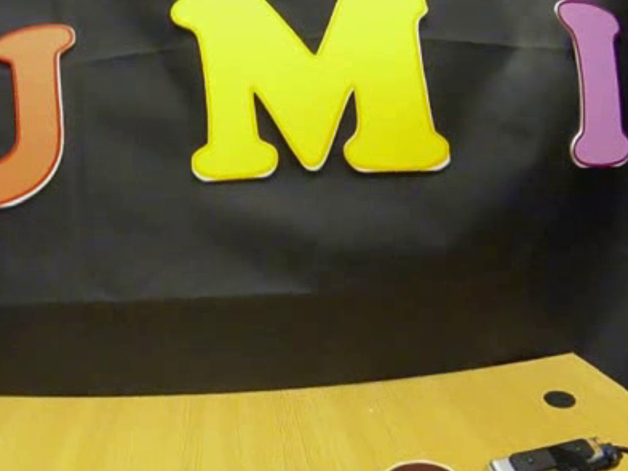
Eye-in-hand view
(1) I'd like the distance from the camera to pixel (381, 99).
Solution: From the viewpoint of this photo, pixel (381, 99) is 0.651 meters away.
(2) In this image, is pixel (125, 412) over 1.3 meters away from the camera? True or false?
Solution: false
(3) Estimate the distance between the camera and pixel (432, 21).
Solution: The distance between the lens and pixel (432, 21) is 0.633 meters.
